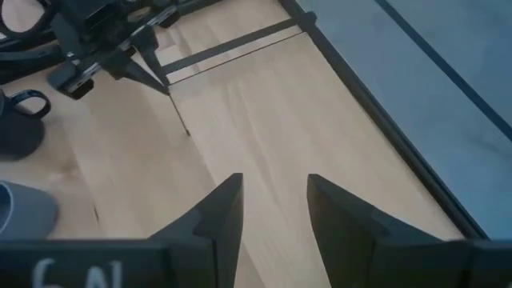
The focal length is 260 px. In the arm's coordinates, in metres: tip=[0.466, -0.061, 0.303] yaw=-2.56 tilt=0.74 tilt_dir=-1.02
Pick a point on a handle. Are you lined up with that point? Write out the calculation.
Handle: pixel (27, 94)
Where the gripper would land, going straight down: (257, 233)
Offset right in the image ~ -0.338 m
Offset up in the image ~ 0.186 m
Image right, in the arm's axes = (cos(yaw), sin(yaw)) = (cos(-2.56), sin(-2.56)) = (-0.836, -0.549)
Image up, in the arm's axes = (-sin(yaw), cos(yaw)) = (0.549, -0.836)
Move = offset right * image right + offset up * image up = -0.338 * (-0.836, -0.549) + 0.186 * (0.549, -0.836) = (0.385, 0.030) m
Target = tip + move = (0.466, -0.061) + (0.385, 0.030) = (0.851, -0.031) m
Length of the move = sqrt(0.385**2 + 0.030**2) = 0.386 m
Lined up (within 0.02 m)? 0.386 >= 0.02, so no
